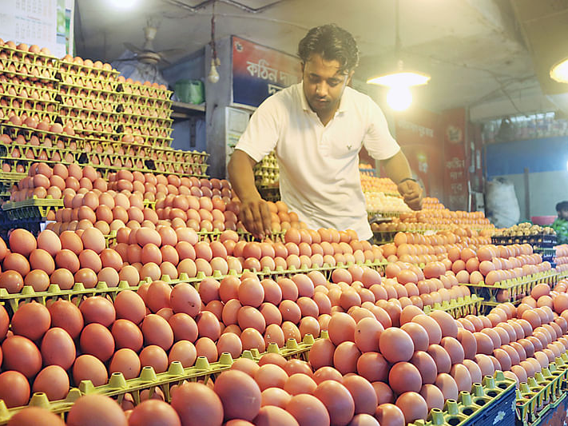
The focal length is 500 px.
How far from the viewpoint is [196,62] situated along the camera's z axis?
8161mm

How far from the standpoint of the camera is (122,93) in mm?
5121

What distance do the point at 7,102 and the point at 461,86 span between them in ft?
31.0

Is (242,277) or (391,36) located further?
(391,36)

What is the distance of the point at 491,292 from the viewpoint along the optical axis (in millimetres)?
3199

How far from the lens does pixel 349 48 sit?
10.6ft

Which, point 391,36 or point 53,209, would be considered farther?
point 391,36

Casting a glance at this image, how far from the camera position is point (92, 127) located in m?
4.72

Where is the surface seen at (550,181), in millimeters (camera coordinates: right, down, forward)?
(7529, -879, 13882)

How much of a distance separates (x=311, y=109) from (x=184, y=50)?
5147 mm

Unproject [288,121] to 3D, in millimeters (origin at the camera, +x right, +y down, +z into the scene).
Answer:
(35, -675, 3640)

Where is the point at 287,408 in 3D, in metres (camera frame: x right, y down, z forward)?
(0.01, 0.47, 1.19)

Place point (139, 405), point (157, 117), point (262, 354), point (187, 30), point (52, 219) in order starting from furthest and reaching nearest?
1. point (187, 30)
2. point (157, 117)
3. point (52, 219)
4. point (262, 354)
5. point (139, 405)

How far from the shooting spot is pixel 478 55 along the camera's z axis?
892 centimetres

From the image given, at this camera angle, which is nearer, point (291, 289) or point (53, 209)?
point (291, 289)

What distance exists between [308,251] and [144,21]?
5.42 m

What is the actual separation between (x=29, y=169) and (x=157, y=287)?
2240 mm

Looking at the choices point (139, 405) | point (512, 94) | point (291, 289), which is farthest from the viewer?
point (512, 94)

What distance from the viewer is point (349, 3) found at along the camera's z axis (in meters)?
6.60

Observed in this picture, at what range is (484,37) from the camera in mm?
8026

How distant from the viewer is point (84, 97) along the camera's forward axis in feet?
15.8

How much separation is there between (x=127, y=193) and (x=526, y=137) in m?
13.4

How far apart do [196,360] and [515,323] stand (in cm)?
170
